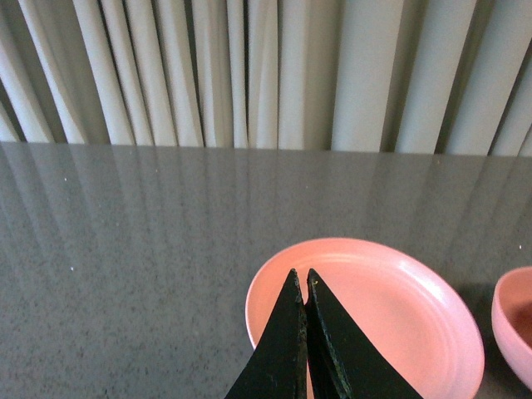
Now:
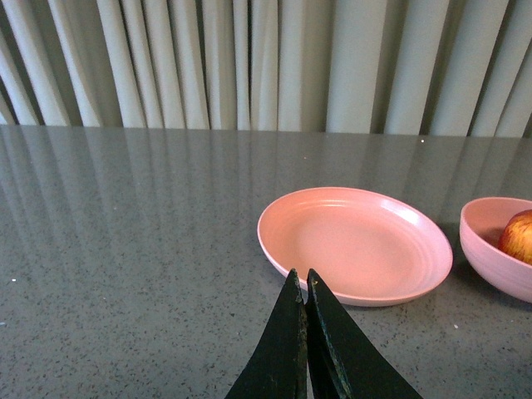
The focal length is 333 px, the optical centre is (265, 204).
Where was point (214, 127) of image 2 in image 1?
[209, 144]
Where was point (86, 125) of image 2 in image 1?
[70, 142]
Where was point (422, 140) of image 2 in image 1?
[438, 162]
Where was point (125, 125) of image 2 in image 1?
[113, 142]
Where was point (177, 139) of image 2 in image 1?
[169, 159]
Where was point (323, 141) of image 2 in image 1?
[328, 163]
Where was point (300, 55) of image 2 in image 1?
[303, 66]
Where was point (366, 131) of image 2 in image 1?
[376, 150]
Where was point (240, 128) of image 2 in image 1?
[237, 146]
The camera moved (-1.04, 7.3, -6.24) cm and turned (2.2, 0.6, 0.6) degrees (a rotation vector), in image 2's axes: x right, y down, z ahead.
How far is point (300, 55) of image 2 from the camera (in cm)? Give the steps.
Match in image 1: (303, 66)
Lens distortion: small
Corrected for the turn = (303, 66) rotated by (-2.2, -0.6, -0.6) degrees = (298, 81)
Shift in y = 81 - 55 = 26 px
Pixels from centre = 81 - 204 = -123 px
Depth = (focal length × move down - pixels from centre × move ahead) / shift = (333 × 7.3 - (-123) × (-6.24)) / 26 = (2430.9 - 767.52) / 26 = 1663.38 / 26 = 64.0 cm
